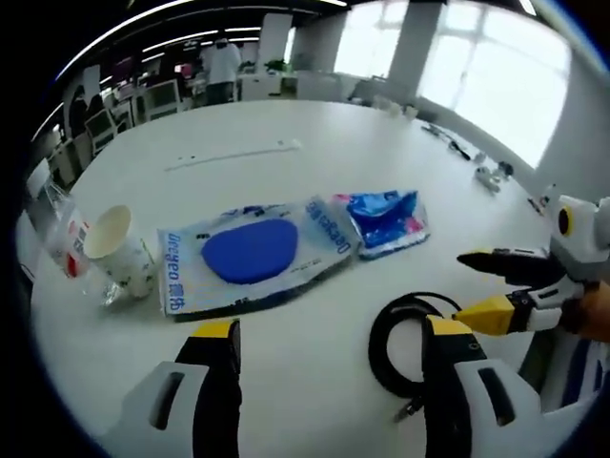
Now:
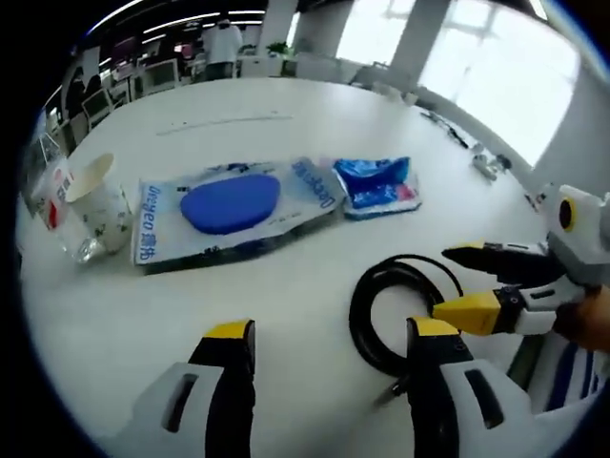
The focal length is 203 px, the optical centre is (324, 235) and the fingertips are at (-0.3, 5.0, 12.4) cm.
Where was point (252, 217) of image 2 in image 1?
[275, 266]
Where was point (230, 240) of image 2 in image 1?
[257, 292]
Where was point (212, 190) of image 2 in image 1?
[231, 238]
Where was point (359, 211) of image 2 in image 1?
[372, 250]
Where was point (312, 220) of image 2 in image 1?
[331, 267]
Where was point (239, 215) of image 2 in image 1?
[262, 264]
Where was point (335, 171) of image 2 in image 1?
[348, 213]
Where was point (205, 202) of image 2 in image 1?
[227, 251]
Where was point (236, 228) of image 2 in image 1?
[262, 278]
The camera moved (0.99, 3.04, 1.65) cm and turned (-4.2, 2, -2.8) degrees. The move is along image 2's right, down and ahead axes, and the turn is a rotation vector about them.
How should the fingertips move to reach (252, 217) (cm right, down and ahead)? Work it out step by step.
In image 1: (275, 266)
Lens distortion: too large to triangulate
Depth by eye ≈ 17.6 cm
Right of the camera ≈ -6.6 cm
Down from the camera ≈ -1.7 cm
Offset = (right, down, depth) - fingertips = (-6.6, -1.7, 17.6) - (-0.3, 5.0, 12.4) = (-6.3, -6.7, 5.2) cm
Between the fingers? no
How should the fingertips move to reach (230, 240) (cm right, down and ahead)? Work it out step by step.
In image 1: (257, 292)
Lens distortion: too large to triangulate
Depth by eye ≈ 15.7 cm
Right of the camera ≈ -7.9 cm
Down from the camera ≈ 0.5 cm
Offset = (right, down, depth) - fingertips = (-7.9, 0.5, 15.7) - (-0.3, 5.0, 12.4) = (-7.6, -4.5, 3.3) cm
Between the fingers? no
